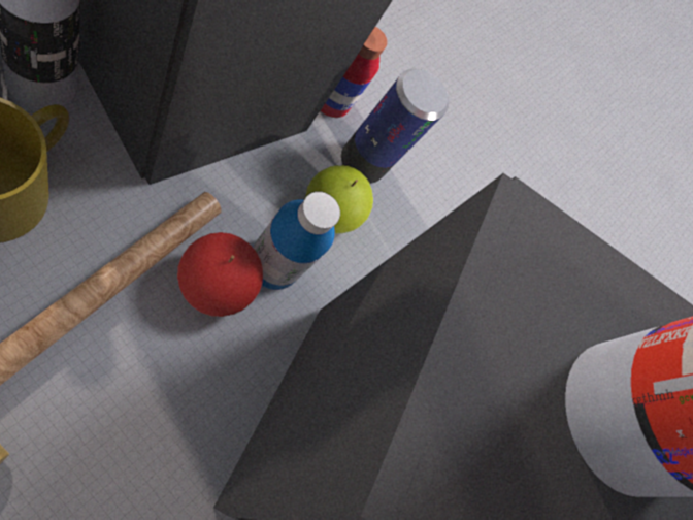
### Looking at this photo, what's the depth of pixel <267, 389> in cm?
53.2 cm.

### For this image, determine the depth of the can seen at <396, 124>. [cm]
55.3 cm.

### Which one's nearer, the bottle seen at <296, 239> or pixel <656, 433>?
Pixel <656, 433>.

